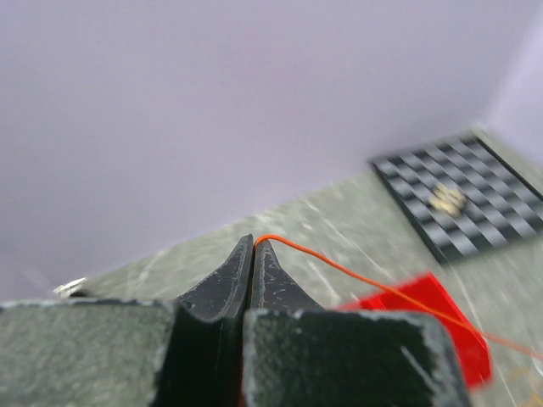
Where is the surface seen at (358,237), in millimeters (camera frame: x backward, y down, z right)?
(-732, 71, 194)

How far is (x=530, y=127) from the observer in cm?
84.7

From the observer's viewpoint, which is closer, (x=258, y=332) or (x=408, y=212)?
(x=258, y=332)

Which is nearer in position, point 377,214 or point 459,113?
point 377,214

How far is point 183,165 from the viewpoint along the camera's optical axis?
0.621 metres

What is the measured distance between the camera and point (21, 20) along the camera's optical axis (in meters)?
0.383

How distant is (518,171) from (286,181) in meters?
0.593

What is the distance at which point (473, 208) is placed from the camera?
737 mm

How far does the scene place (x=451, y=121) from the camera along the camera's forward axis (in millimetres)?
883

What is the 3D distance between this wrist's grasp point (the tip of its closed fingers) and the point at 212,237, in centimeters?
62.2

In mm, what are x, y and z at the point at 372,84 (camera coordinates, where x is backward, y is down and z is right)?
(-677, -249, 210)

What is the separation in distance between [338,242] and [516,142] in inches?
23.79

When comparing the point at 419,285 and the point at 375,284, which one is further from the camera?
the point at 375,284

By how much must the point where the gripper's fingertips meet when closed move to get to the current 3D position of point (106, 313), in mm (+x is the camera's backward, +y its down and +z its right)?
(116, -7, -11)

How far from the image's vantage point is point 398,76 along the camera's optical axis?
2.269ft

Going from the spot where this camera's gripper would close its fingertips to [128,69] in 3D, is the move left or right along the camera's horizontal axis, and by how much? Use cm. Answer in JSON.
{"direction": "left", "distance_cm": 19.5}

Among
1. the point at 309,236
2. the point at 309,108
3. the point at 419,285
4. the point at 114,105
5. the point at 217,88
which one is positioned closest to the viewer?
the point at 114,105

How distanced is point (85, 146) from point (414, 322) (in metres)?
0.581

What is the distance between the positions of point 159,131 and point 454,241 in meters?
0.618

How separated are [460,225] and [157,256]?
663 mm

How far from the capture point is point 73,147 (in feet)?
1.671

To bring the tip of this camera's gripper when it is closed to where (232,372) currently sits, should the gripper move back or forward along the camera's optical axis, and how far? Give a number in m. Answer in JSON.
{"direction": "back", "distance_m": 0.086}

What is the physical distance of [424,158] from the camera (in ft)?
2.773

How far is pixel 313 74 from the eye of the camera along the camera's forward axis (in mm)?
599

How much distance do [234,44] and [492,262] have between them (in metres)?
0.648

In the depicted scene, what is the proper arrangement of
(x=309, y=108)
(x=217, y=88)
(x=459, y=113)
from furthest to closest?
1. (x=459, y=113)
2. (x=309, y=108)
3. (x=217, y=88)

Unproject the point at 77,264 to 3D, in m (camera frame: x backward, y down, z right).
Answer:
(-0.681, 0.123, -0.398)
